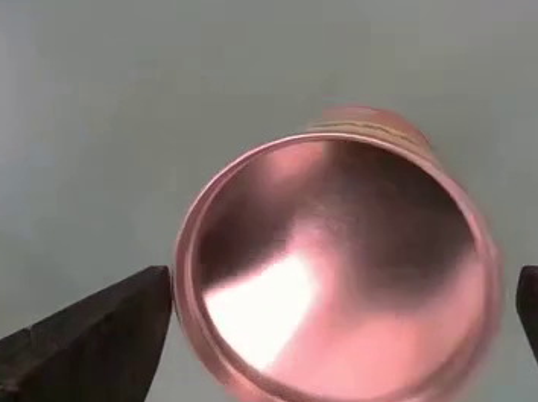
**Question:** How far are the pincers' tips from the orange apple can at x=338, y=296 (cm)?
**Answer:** 0.6 cm.

